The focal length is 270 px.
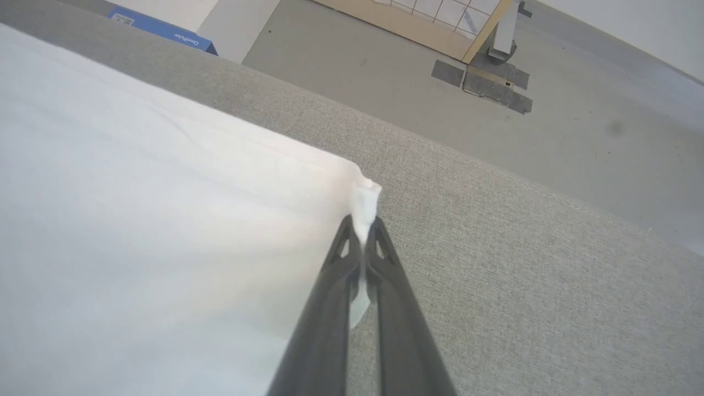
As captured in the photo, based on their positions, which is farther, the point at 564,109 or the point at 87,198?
the point at 564,109

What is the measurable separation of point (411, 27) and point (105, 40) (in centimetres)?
55.5

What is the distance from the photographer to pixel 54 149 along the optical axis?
151mm

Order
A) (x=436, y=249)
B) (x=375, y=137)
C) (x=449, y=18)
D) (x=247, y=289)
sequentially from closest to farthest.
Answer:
(x=247, y=289) < (x=436, y=249) < (x=375, y=137) < (x=449, y=18)

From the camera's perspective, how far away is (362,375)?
14.4cm

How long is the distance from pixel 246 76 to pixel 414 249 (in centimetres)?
18.0

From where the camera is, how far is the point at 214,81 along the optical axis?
20.1 cm

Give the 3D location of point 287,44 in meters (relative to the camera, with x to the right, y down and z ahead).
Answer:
(-0.145, -0.335, 0.594)

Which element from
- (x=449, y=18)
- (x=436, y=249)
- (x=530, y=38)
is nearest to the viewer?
(x=436, y=249)

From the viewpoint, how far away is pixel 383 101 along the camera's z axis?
57.6 cm

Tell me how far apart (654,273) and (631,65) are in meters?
0.747

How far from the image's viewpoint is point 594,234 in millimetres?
197

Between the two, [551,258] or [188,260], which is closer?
[188,260]

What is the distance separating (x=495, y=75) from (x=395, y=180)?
0.577 meters

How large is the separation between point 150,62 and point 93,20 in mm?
83

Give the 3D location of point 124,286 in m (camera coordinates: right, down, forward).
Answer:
(-0.117, 0.047, 0.135)

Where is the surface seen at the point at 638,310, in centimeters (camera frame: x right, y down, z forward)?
(19.9, 8.0, 17.9)

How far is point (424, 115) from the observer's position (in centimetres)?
57.4

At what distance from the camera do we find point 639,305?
0.590 ft

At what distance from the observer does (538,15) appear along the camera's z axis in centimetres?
62.8

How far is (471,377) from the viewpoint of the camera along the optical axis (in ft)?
0.497

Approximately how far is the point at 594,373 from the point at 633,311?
55 mm

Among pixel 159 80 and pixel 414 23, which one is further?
pixel 414 23
